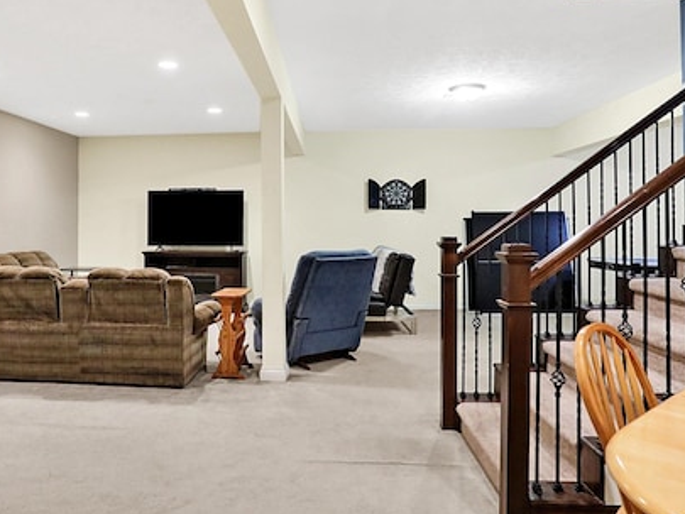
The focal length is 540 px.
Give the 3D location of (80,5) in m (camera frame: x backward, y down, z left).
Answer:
(-3.19, -1.60, 1.66)

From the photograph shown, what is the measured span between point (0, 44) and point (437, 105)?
455 centimetres

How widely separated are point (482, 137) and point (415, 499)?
6.48 metres

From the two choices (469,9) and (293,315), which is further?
(293,315)

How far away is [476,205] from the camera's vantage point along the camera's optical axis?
8063 mm

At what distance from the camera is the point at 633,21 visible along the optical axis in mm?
3984

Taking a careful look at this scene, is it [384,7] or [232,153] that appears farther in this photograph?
[232,153]

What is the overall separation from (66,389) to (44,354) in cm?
34

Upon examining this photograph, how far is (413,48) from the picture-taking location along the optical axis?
14.4 ft

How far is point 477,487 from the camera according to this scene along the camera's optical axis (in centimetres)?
257

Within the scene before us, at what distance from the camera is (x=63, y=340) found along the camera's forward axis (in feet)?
12.7

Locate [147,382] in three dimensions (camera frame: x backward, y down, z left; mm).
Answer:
(-3901, 918, 1425)

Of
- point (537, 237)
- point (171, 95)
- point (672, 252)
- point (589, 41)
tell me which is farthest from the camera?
point (537, 237)

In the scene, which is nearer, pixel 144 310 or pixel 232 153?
pixel 144 310

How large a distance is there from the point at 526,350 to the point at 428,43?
9.87ft

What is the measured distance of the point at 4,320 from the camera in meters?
3.85

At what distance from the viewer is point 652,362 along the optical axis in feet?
8.97

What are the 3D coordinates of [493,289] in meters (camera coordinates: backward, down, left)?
(-7.67, 0.42, -2.00)

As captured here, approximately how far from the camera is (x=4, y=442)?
2851 mm

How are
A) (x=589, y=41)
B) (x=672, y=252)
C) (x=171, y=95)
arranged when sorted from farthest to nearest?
1. (x=171, y=95)
2. (x=589, y=41)
3. (x=672, y=252)

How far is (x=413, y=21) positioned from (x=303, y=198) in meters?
4.39

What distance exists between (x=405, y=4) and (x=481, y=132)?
4806mm

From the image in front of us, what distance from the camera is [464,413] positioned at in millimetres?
3169
